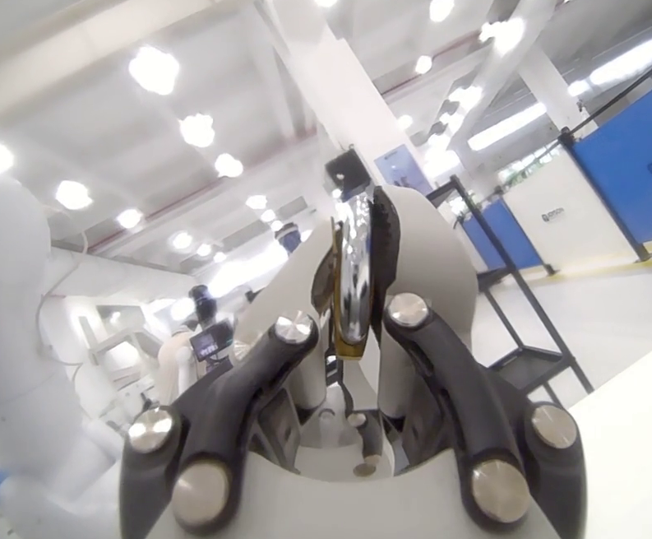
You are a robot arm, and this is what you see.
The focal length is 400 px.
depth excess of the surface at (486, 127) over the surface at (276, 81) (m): 1.72
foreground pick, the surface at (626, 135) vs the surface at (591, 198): surface at (626, 135)
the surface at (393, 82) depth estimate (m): 5.43
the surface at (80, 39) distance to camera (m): 3.04
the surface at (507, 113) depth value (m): 6.06
